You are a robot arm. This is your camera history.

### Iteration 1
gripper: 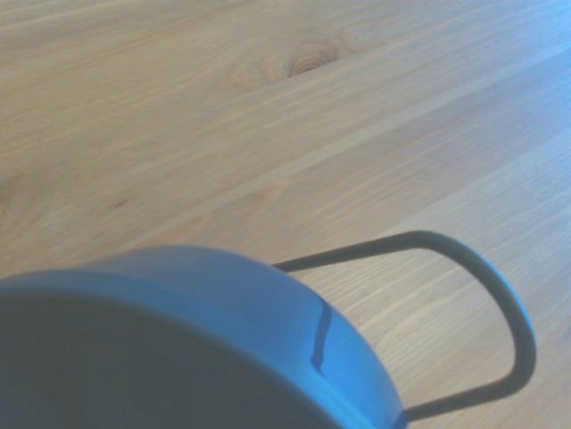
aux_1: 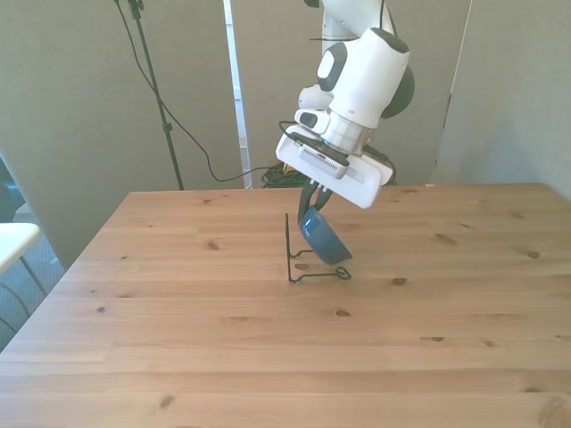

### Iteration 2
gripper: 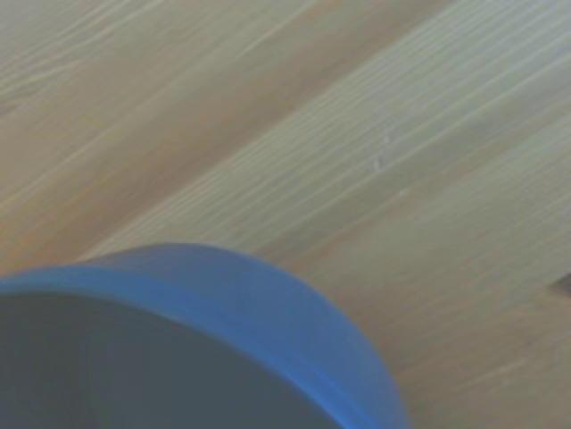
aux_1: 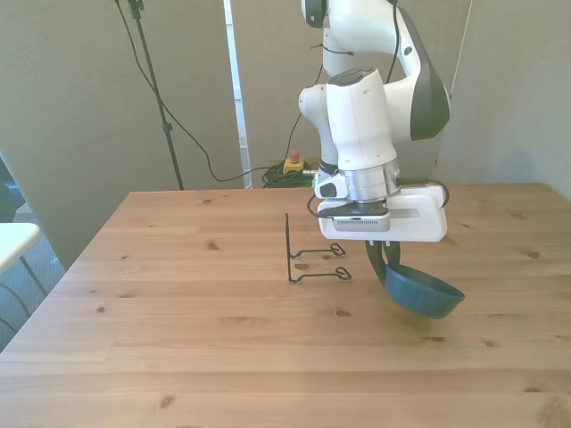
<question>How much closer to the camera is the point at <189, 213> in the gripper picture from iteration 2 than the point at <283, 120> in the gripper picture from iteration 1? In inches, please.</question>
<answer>2.1 in</answer>
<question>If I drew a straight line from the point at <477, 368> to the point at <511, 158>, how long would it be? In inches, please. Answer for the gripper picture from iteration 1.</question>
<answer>around 5.0 in</answer>
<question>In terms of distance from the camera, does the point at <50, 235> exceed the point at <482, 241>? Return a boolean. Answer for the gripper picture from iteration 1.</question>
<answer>false</answer>
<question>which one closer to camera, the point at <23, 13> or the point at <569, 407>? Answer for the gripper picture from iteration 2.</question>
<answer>the point at <569, 407></answer>
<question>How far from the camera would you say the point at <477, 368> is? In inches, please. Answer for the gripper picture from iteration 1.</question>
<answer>around 10.8 in</answer>
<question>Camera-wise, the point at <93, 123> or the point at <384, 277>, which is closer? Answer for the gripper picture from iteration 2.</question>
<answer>the point at <384, 277></answer>
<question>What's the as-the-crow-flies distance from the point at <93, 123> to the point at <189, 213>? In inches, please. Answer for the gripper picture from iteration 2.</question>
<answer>around 2.6 in</answer>
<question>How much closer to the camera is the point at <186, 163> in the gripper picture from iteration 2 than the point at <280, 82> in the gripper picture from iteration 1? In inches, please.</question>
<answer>2.1 in</answer>
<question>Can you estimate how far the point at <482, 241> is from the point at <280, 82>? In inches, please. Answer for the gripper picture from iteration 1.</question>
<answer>around 5.4 in</answer>
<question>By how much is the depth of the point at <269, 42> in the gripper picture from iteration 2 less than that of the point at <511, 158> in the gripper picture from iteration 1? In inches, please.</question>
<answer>3.7 in</answer>
